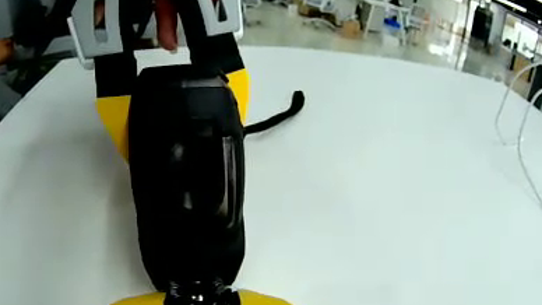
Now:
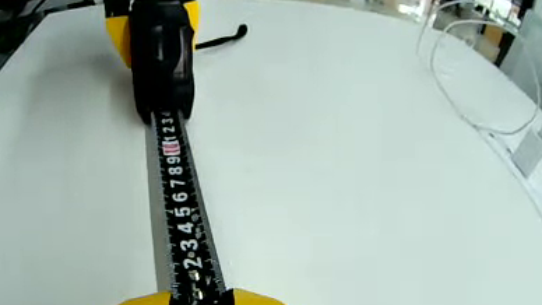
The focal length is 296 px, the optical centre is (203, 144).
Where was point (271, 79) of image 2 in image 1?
[340, 185]
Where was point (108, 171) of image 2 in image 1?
out of view
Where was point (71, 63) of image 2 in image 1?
[68, 140]
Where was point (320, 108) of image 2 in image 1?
[407, 237]
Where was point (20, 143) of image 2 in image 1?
out of view
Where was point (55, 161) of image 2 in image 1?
out of view
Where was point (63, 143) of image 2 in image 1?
[35, 287]
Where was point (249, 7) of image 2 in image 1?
[297, 63]
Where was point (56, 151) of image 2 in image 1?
[25, 300]
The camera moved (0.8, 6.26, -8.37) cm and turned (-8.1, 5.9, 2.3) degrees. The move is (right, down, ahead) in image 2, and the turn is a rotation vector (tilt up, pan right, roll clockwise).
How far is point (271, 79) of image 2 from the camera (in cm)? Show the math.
Match in image 1: (340, 185)
Lens distortion: too large to triangulate
Depth by eye ≈ 28.6 cm
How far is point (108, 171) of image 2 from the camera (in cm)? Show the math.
Match in image 1: out of view, so can't triangulate
Depth by eye ≈ 18.9 cm
